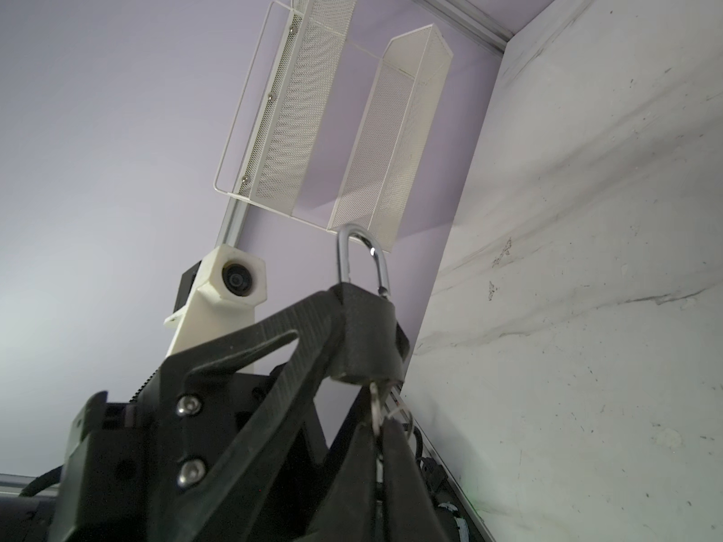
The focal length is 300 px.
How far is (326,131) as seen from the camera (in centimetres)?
56.0

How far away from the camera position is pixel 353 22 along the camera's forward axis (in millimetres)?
562

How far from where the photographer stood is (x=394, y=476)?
0.236 ft

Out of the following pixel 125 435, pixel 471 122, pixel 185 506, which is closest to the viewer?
pixel 185 506

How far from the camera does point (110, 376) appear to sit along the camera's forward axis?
0.539 m

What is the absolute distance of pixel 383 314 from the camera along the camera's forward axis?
108mm

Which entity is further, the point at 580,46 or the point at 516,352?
the point at 580,46

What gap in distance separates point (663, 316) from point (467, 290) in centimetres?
26.7

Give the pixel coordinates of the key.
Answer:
(374, 399)

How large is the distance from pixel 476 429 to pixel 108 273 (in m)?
0.604

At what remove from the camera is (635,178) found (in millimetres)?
280

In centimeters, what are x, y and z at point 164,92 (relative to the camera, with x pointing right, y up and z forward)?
(-31.7, 27.2, 50.3)

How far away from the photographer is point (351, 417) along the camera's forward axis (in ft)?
0.387

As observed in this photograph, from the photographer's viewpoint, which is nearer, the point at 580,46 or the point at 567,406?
the point at 567,406

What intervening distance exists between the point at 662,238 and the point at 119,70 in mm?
728

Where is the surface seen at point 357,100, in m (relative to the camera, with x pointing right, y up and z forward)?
(-0.006, 0.301, 0.566)

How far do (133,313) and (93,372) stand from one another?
0.111 meters

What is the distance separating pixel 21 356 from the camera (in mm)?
509
